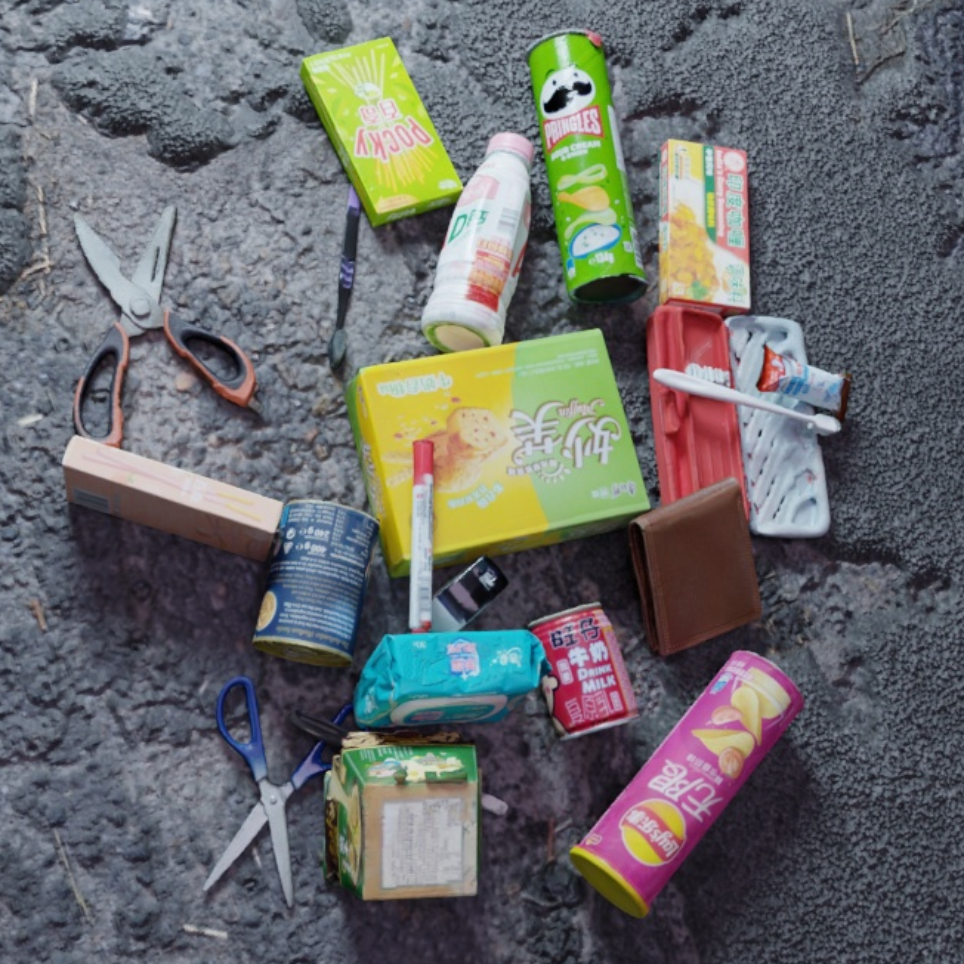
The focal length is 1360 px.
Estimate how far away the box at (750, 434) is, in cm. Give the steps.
Edge pixels: (755, 317), (757, 534)
Real size ≈ 18.6 cm
Size in the image = √((757 − 755)² + (534 − 317)²) = 217 px
Depth = focal length × real size ÷ size in the image = 1360 × 18.6 ÷ 217 = 116.6 cm
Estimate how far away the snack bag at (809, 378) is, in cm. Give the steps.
Edge pixels: (761, 367), (848, 399)
Real size ≈ 7.9 cm
Size in the image = √((848 − 761)² + (399 − 367)²) = 93 px
Depth = focal length × real size ÷ size in the image = 1360 × 7.9 ÷ 93 = 115.5 cm
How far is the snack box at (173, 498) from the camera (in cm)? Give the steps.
Edge pixels: (63, 465), (276, 532)
Real size ≈ 16.5 cm
Size in the image = √((276 − 63)² + (532 − 465)²) = 223 px
Depth = focal length × real size ÷ size in the image = 1360 × 16.5 ÷ 223 = 100.6 cm
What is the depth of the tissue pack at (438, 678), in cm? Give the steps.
Edge pixels: (359, 678), (544, 672)
Real size ≈ 13.7 cm
Size in the image = √((544 − 359)² + (678 − 672)²) = 185 px
Depth = focal length × real size ÷ size in the image = 1360 × 13.7 ÷ 185 = 100.7 cm
